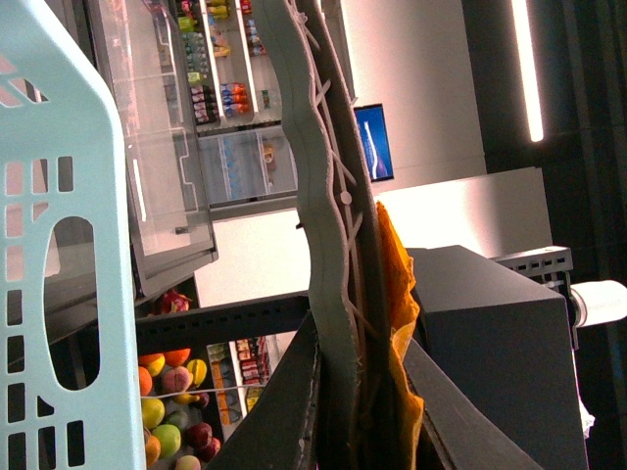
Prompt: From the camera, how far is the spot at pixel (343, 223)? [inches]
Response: Roughly 3.1 inches.

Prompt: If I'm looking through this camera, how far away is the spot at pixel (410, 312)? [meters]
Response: 0.079 meters, roughly.

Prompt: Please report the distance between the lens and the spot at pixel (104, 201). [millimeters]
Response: The depth is 237 millimeters.

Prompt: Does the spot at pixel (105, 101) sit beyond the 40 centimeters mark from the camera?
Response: No

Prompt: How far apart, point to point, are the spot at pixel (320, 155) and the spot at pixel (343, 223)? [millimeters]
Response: Looks like 15 millimeters.

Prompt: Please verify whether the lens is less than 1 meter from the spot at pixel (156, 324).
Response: Yes

